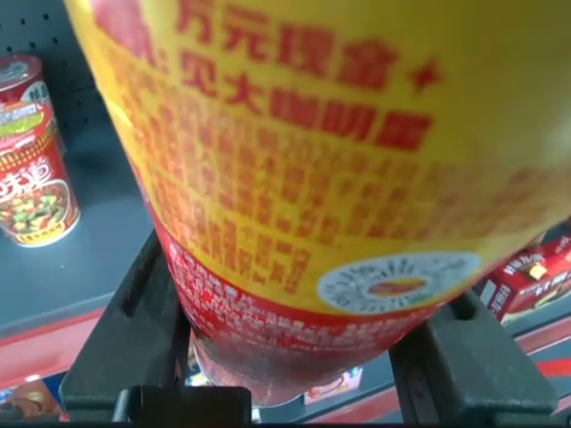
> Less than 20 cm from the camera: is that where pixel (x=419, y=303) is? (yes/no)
yes
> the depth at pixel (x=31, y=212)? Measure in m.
Roughly 0.316 m.
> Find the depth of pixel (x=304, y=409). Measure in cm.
Pixel (x=304, y=409) sits about 64.9 cm away.
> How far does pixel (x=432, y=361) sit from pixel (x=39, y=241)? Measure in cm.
Estimated: 36.1 cm.
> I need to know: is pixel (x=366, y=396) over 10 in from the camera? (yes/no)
yes
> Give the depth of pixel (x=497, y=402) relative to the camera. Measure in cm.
Somewhere near 6.9 cm.
